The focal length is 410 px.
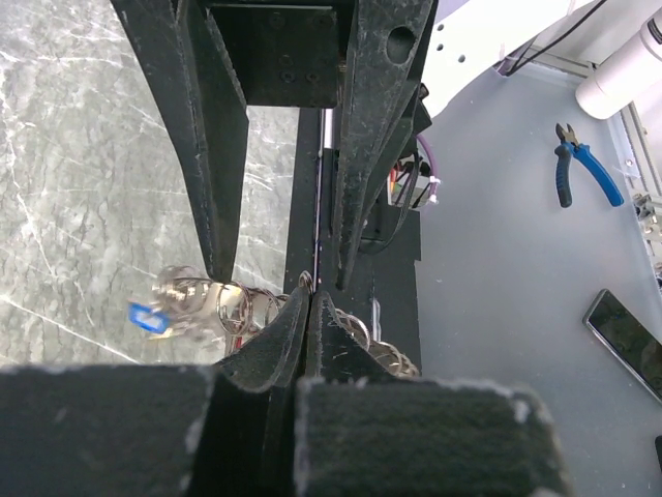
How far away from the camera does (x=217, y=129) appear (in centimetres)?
13.0

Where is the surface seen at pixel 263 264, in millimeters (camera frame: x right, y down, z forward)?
(-70, 14, 427)

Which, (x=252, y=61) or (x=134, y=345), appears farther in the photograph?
(x=134, y=345)

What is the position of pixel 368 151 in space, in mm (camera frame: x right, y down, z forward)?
(11, -29, 116)

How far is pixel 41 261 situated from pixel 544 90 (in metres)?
0.751

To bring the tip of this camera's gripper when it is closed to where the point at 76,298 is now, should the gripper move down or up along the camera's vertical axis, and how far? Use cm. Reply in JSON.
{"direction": "down", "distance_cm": 2.6}

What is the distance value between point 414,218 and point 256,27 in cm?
38.6

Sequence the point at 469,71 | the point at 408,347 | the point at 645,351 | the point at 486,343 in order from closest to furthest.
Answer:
1. the point at 469,71
2. the point at 408,347
3. the point at 486,343
4. the point at 645,351

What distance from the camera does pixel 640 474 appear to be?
451 mm

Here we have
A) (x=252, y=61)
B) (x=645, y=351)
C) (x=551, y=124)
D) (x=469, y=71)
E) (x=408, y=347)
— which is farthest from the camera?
(x=551, y=124)

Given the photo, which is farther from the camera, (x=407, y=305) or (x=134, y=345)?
(x=407, y=305)

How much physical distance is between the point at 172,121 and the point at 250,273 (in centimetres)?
31.0

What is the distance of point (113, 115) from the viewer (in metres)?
0.445

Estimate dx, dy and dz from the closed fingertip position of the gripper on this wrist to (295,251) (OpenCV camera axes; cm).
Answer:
(-3.2, -1.8, 29.5)

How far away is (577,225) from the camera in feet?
1.884

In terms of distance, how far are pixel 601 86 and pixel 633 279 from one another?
31.6 centimetres

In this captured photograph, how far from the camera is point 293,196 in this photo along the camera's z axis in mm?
469

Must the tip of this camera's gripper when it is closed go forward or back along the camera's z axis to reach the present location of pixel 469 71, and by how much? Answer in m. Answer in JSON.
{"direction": "forward", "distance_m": 0.202}

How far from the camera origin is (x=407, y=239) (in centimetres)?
48.2

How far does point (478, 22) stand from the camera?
338 mm

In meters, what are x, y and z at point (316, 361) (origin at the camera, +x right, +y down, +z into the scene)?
(-0.003, 0.022, 0.082)

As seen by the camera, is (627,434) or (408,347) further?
(627,434)

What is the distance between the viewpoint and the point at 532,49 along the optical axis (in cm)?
64.2

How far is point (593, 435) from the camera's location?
17.82 inches

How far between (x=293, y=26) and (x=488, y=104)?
1.882 ft

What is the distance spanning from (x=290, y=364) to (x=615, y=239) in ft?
2.173

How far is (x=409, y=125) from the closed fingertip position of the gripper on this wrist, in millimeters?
79
